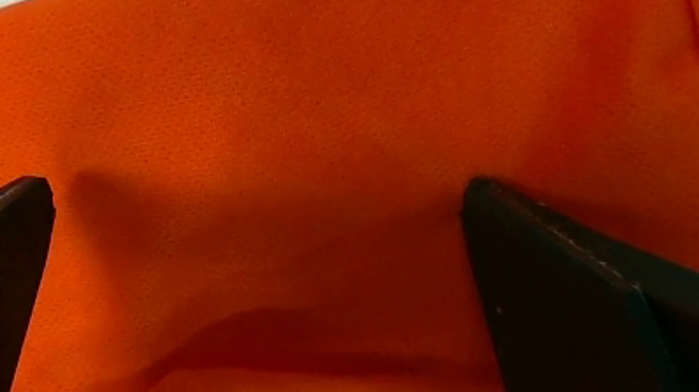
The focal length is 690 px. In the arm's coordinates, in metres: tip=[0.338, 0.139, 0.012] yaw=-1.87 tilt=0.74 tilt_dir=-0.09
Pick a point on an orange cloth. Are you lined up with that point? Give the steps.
Orange cloth: at (257, 116)
Where the gripper would land if lowered vertically: (253, 194)
Offset right in the picture ≈ 0.003 m
Offset up in the picture ≈ 0.018 m
Picture right, in the arm's axes = (cos(yaw), sin(yaw)) = (cos(-1.87), sin(-1.87)) = (-0.295, -0.956)
Picture up, in the arm's axes = (-sin(yaw), cos(yaw)) = (0.956, -0.295)
Move = offset right × picture right + offset up × picture up = 0.003 × (-0.295, -0.956) + 0.018 × (0.956, -0.295) = (0.016, -0.008) m
Goal = tip + move = (0.338, 0.139) + (0.016, -0.008) = (0.354, 0.131) m
Distance to move = √(0.016² + (-0.008)²) = 0.018 m
Lined up (within 0.02 m)? 0.018 < 0.02, so yes
